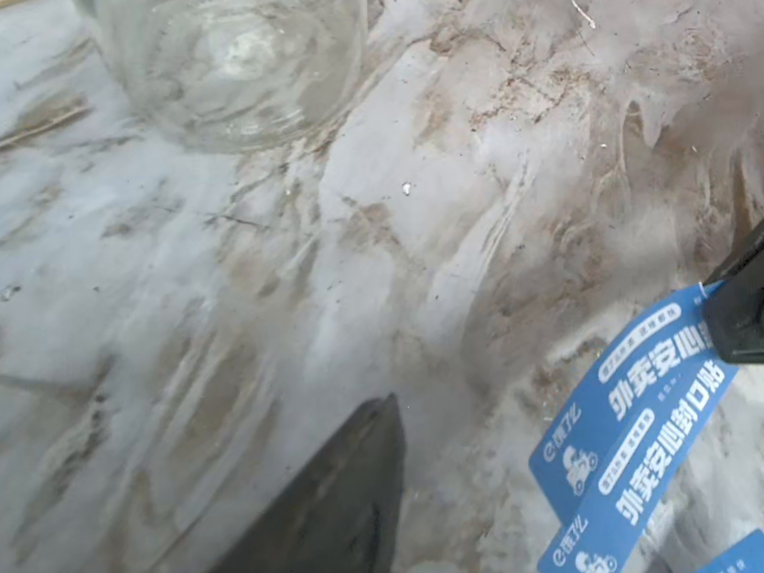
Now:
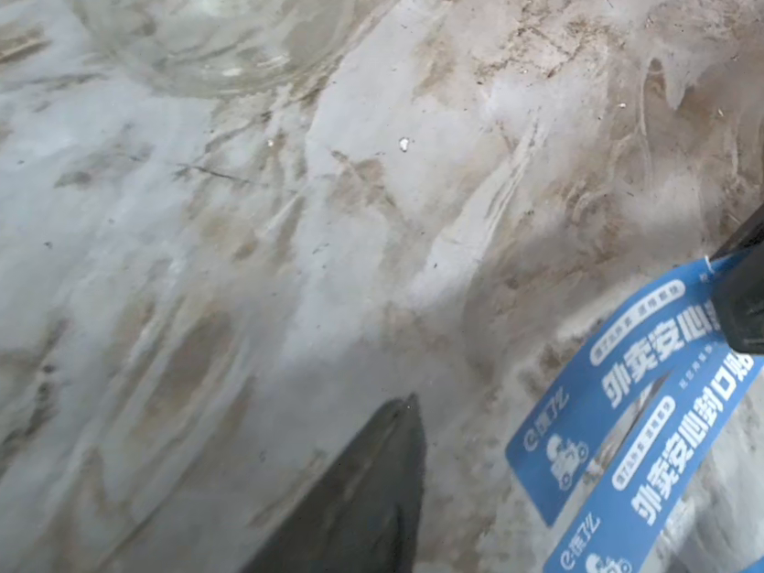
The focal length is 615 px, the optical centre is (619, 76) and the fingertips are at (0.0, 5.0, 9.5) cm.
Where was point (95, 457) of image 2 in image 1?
[143, 474]
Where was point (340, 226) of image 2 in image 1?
[351, 264]
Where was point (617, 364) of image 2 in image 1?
[621, 381]
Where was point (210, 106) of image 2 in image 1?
[234, 161]
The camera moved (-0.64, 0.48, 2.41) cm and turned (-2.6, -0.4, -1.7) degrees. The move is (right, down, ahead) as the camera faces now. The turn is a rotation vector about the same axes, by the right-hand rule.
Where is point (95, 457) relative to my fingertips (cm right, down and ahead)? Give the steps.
Match in image 1: (143, 474)
Lens distortion: small
Corrected for the turn = (143, 474) rotated by (2.6, 0.4, 1.7) degrees = (152, 420)
Disparity in x = 152 - 95 = 57 px
Pixels from centre = 152 - 619 = -467 px
Depth = (focal length * move right - pixels from centre * move ahead) / disparity = (615 * (-0.64) - (-467) * 2.41) / 57 = (-393.6 - (-1125.47)) / 57 = 731.87 / 57 = 12.8 cm
Right of the camera ~ -10.9 cm
Down from the camera ~ 7.4 cm
Offset = (right, down, depth) - fingertips = (-10.9, 7.4, 12.8) - (0.0, 5.0, 9.5) = (-10.9, 2.4, 3.3) cm
Between the fingers? no
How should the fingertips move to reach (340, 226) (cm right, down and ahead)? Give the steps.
Match in image 1: (351, 264)
Lens distortion: small
Corrected for the turn = (351, 264) rotated by (2.6, 0.4, 1.7) degrees = (354, 226)
Disparity in x = 354 - 340 = 14 px
Pixels from centre = 354 - 619 = -265 px
Depth = (focal length * move right - pixels from centre * move ahead) / disparity = (615 * (-0.64) - (-265) * 2.41) / 14 = (-393.6 - (-638.65)) / 14 = 245.05 / 14 = 17.5 cm
Right of the camera ~ -7.9 cm
Down from the camera ~ 4.0 cm
Offset = (right, down, depth) - fingertips = (-7.9, 4.0, 17.5) - (0.0, 5.0, 9.5) = (-7.9, -1.0, 8.0) cm
Between the fingers? no
